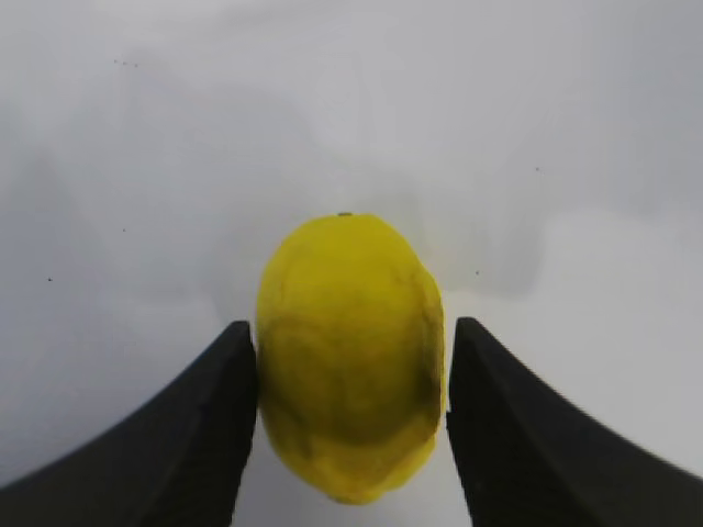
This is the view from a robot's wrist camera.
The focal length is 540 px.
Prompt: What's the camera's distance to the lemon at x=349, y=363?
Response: about 4.2 inches

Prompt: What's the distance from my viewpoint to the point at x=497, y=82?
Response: about 5.9 inches

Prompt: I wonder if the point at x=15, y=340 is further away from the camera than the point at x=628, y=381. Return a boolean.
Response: true

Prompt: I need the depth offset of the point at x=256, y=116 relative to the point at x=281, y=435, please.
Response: about 1.9 inches

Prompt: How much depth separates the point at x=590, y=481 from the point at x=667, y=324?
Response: about 3.1 inches

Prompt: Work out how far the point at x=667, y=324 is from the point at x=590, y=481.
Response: about 3.8 inches

